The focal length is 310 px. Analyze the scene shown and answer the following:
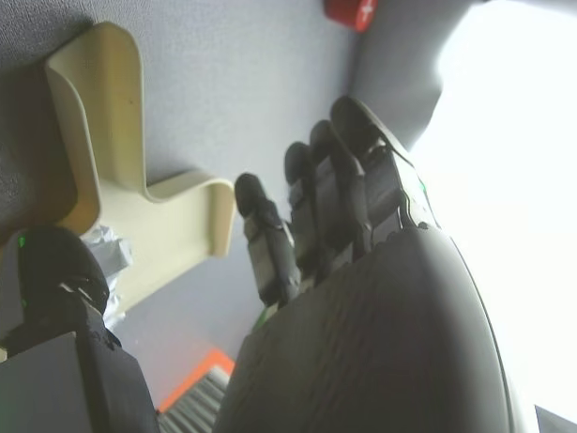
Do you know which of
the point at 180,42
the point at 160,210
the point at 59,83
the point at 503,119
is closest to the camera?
the point at 59,83

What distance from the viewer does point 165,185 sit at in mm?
198

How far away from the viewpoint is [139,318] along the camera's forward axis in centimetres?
25.0

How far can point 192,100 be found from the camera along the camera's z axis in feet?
0.619

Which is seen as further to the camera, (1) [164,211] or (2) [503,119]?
(2) [503,119]

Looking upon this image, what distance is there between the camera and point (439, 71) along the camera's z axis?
29.8cm

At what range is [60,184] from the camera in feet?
0.483

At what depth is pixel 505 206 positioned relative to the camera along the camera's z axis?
0.351m

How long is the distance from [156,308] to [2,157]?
0.564 ft

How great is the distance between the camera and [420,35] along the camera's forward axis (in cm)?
28.9

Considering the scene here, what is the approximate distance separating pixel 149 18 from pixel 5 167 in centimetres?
8.6

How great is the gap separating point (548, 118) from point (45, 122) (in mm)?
366

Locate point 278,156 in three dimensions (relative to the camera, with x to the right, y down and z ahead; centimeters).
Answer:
(-1.0, -5.9, 30.9)

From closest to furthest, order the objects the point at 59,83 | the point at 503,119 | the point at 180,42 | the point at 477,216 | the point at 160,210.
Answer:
the point at 59,83
the point at 180,42
the point at 160,210
the point at 503,119
the point at 477,216

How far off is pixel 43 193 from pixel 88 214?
20 mm

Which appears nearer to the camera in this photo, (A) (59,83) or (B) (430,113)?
(A) (59,83)

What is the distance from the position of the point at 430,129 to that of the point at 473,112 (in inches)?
1.81

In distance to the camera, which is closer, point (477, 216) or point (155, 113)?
point (155, 113)

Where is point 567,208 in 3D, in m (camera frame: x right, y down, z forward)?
(0.300, -0.010, 0.312)

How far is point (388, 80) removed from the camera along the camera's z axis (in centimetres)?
33.1

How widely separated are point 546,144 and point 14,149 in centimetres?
39.1

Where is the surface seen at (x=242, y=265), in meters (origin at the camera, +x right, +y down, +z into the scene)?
(-0.055, 0.059, 0.372)

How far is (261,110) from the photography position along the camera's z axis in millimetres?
249
